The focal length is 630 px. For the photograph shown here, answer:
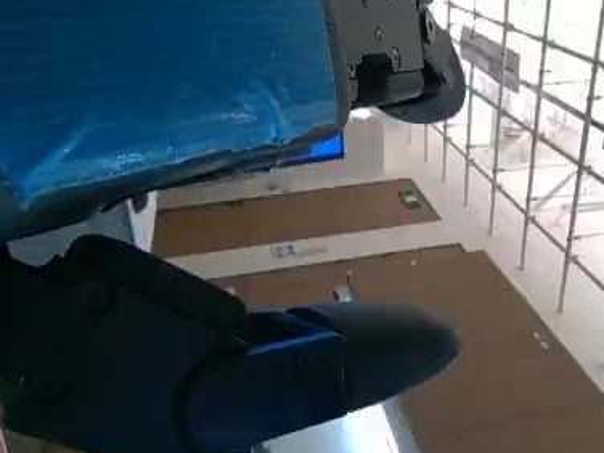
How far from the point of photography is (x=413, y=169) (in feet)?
17.234

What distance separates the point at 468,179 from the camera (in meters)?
4.859

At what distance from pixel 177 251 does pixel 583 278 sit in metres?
2.608

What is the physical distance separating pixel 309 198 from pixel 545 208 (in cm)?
175.5

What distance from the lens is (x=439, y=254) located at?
3.937 m

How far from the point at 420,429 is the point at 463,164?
2.828 m

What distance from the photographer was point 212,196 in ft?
15.923

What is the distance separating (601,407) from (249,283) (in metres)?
2.127

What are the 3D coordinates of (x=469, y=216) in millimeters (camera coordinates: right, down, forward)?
(1235, -75, 4570)

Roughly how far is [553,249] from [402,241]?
0.993 m

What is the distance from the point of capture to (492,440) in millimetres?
2570

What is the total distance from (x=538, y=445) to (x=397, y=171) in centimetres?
305.3

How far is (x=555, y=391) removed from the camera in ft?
9.208

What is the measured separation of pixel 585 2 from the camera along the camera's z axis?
3.562 meters

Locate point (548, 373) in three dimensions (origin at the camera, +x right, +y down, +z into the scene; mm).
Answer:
(1192, 709, 2908)

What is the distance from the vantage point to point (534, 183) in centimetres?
422.8

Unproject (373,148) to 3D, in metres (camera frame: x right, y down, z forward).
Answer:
(0.577, -0.614, 5.072)

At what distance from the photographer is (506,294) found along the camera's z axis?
350.7cm
